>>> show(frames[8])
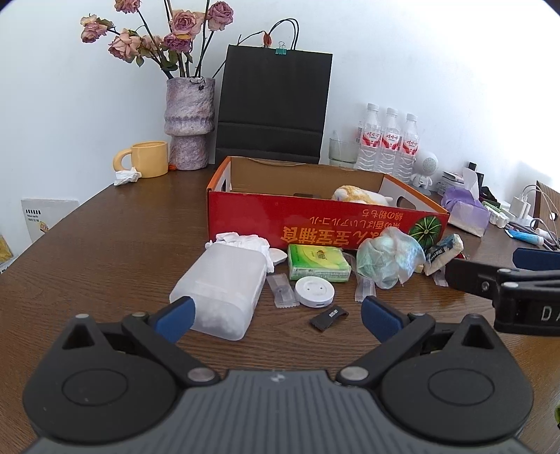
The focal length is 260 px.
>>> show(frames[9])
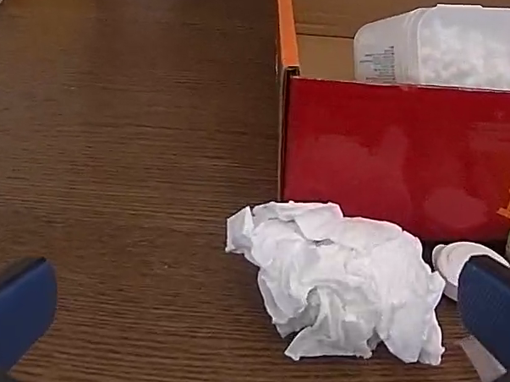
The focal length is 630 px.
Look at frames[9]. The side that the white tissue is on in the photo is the right.
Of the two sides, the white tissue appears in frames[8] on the left.
